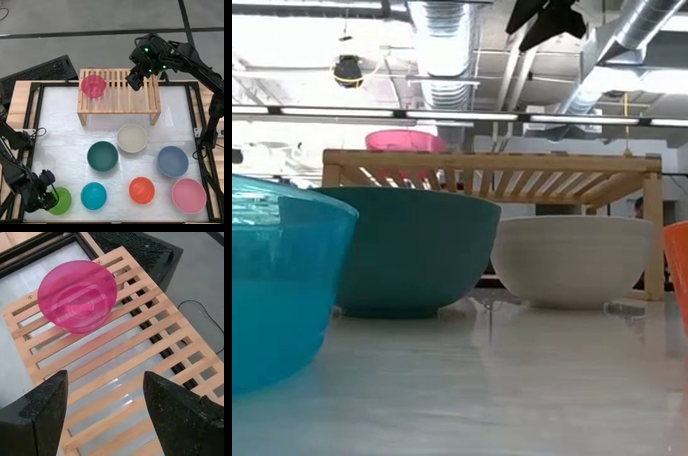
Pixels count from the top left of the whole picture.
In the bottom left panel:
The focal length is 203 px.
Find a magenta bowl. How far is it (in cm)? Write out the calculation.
Pixel: (75, 294)
Edge pixels: (44, 278), (110, 311)
Size in the image = sqrt((110 - 44)^2 + (311 - 278)^2) = 74 px
True size: about 11.6 cm
Distance from the camera = focal length * true size / size in the image = 203 * 11.6 / 74 = 31.8 cm
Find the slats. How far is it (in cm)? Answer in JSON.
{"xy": [136, 356], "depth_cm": 30.0}
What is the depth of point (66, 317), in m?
0.333
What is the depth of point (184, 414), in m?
0.069
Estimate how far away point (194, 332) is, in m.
0.303
